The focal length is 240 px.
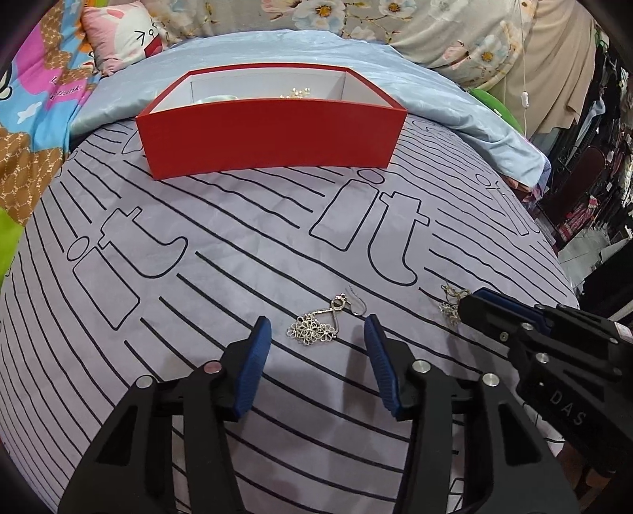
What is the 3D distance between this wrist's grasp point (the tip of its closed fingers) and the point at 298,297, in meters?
0.02

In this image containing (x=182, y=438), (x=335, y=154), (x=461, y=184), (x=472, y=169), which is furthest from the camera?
(x=472, y=169)

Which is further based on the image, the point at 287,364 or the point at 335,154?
the point at 335,154

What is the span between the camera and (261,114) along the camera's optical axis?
15.8cm

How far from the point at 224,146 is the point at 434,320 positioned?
202 millimetres

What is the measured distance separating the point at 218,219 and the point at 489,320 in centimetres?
18.2

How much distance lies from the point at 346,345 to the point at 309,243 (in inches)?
2.74

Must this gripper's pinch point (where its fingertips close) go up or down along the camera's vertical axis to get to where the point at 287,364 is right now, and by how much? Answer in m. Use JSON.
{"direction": "down", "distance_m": 0.021}

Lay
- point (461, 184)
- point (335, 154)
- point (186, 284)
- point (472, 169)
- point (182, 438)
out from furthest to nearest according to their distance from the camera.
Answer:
point (472, 169) > point (461, 184) > point (335, 154) > point (186, 284) > point (182, 438)

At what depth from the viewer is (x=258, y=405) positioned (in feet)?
0.33

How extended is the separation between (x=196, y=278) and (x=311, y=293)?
0.07 metres

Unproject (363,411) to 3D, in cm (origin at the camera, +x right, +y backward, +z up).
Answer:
(2.4, -10.6, -8.0)

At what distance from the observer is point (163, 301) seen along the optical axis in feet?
0.40

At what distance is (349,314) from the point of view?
137 mm

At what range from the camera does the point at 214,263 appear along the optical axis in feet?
0.47

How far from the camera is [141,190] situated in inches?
6.66

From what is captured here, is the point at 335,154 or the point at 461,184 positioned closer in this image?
the point at 335,154

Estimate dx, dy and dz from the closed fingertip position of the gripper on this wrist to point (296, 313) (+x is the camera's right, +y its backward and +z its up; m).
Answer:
(-0.011, -0.002, 0.003)

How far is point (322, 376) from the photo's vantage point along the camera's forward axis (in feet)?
0.38

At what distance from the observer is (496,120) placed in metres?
0.48

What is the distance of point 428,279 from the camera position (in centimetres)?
15.7

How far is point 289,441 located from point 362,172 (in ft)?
0.70

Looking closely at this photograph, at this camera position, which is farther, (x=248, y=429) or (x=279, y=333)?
(x=279, y=333)

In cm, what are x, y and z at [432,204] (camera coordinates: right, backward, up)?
(10.7, -20.4, 4.8)

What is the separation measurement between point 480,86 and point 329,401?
4.563ft

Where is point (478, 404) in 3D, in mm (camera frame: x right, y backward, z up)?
(53, -55, -48)

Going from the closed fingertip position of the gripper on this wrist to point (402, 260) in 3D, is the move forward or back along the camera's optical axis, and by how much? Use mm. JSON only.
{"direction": "forward", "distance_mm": 33}
